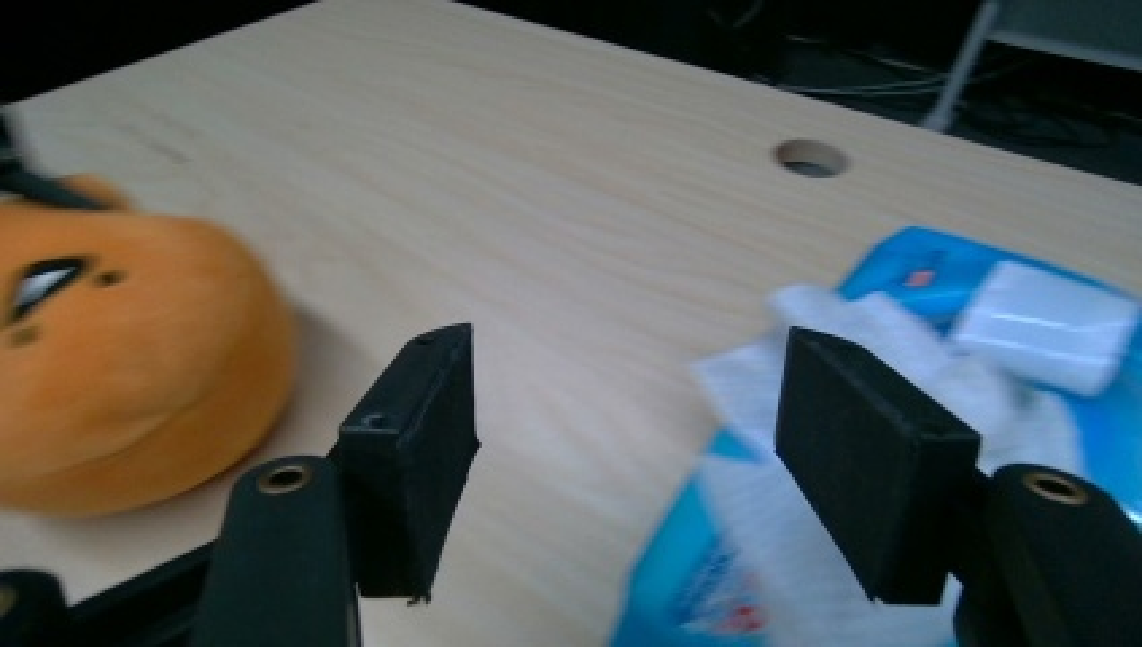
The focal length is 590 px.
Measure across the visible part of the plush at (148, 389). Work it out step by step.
Physical size ≈ 10.2 cm
Edges: (148, 214), (148, 502)
Size in the image = 502 - 214 = 288 px
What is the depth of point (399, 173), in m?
0.387
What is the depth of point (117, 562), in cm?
21.3
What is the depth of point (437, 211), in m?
0.358
